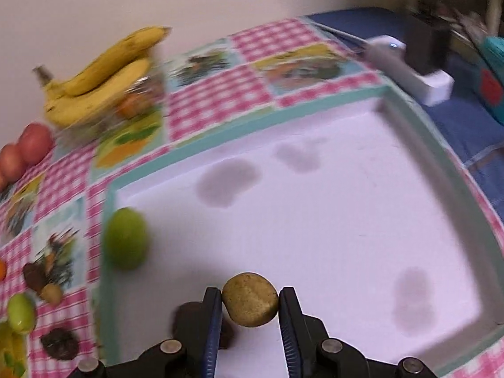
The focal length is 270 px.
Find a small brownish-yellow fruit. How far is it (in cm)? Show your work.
Pixel: (249, 296)
Edge pixels: (240, 274), (261, 324)
Size in pixels = sqrt((261 - 240)^2 + (324 - 274)^2) = 54 px
True size: about 2.4 cm
Distance from the camera = focal length * true size / size in pixels = 270 * 2.4 / 54 = 12.0 cm
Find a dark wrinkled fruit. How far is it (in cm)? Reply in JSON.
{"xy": [60, 344], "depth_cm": 18.1}
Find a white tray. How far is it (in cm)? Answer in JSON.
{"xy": [337, 204], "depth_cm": 20.0}
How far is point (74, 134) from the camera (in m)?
0.307
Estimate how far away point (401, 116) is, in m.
0.204
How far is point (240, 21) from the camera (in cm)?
37.3
